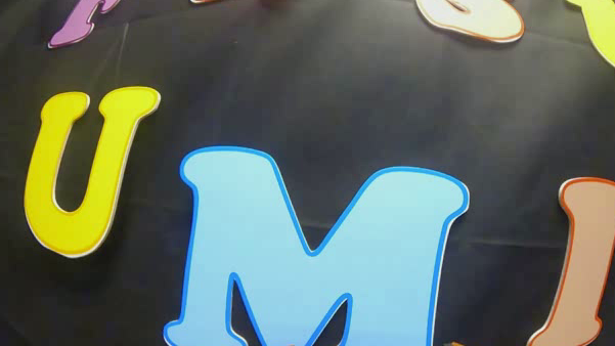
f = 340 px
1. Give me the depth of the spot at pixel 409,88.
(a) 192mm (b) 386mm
b
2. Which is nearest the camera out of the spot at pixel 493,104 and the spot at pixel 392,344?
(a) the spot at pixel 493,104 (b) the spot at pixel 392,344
b
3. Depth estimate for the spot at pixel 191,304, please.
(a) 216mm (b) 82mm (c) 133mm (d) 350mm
d
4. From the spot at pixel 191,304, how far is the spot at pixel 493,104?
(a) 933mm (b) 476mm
b
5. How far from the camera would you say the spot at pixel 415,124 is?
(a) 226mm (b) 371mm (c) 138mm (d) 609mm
b
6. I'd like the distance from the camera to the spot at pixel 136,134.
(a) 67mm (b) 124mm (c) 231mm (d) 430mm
d
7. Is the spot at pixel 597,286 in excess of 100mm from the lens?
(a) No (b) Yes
b
